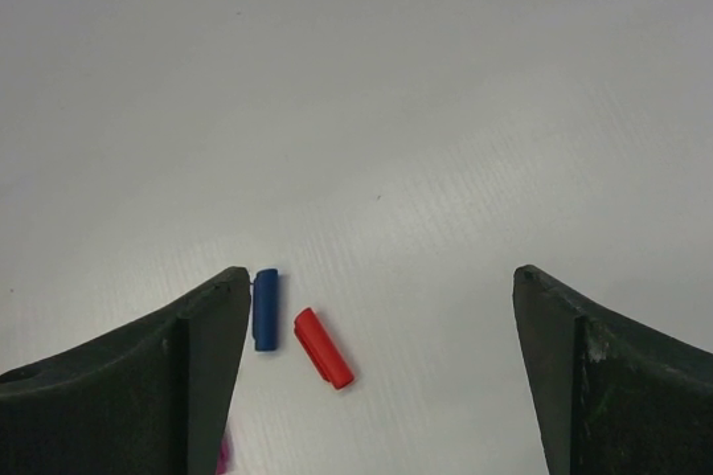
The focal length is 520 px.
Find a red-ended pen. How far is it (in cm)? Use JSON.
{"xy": [310, 331], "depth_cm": 25.8}
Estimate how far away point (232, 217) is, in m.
0.294
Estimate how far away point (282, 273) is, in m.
0.279
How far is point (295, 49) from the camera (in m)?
0.323
